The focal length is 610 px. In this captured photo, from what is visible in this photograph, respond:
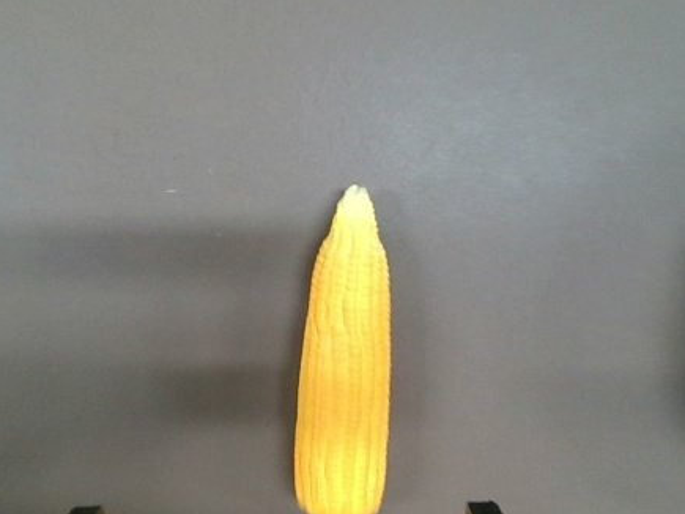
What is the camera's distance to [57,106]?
0.33 metres

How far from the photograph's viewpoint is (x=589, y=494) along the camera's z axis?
0.35m

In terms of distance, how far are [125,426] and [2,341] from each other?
85mm

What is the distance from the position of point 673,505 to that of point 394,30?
12.28 inches

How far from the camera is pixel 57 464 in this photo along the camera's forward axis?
349 millimetres

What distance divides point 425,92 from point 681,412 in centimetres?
23.0

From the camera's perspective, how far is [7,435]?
347mm

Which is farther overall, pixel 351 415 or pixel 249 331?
pixel 249 331

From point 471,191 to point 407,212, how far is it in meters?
0.04

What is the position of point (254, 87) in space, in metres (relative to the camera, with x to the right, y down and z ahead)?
(-0.047, -0.089, 0.325)

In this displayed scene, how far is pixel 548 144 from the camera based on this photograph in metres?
0.33

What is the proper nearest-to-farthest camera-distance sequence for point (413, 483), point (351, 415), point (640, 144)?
point (351, 415), point (640, 144), point (413, 483)

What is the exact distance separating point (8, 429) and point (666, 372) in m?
0.38

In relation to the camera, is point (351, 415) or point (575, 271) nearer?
point (351, 415)

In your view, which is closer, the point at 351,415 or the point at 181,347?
the point at 351,415

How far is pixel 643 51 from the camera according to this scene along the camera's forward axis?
0.32 metres

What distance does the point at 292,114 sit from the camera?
326 mm

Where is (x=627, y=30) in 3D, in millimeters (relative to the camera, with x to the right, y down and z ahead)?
(146, -116, 321)

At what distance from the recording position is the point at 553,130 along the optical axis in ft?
1.07

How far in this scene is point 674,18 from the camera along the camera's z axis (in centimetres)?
32.0

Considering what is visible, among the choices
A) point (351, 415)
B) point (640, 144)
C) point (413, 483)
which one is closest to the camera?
point (351, 415)

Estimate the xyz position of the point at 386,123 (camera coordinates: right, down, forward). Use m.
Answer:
(0.023, -0.070, 0.327)

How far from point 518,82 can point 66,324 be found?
280 millimetres
